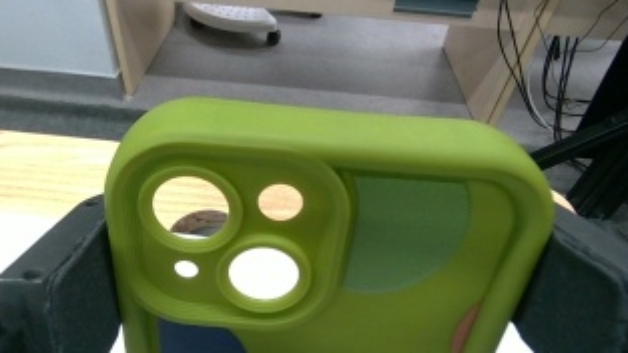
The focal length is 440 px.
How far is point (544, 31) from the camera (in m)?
1.173
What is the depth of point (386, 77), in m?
1.633
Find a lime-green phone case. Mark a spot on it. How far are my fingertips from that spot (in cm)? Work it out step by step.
Where the fingertips would meet: at (306, 209), depth ≈ 11.2 cm
Lime-green phone case: at (356, 339), depth ≈ 8.7 cm
Forward = object depth - fingertip depth = 8.7 - 11.2 = -2.5 cm
Right of the fingertips ≈ 0.8 cm
Down from the fingertips ≈ 2.5 cm
Total distance = √(forward² + right² + down²) = √((-2.5)² + 0.8² + 2.5²) = 3.6 cm
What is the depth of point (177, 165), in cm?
7.0
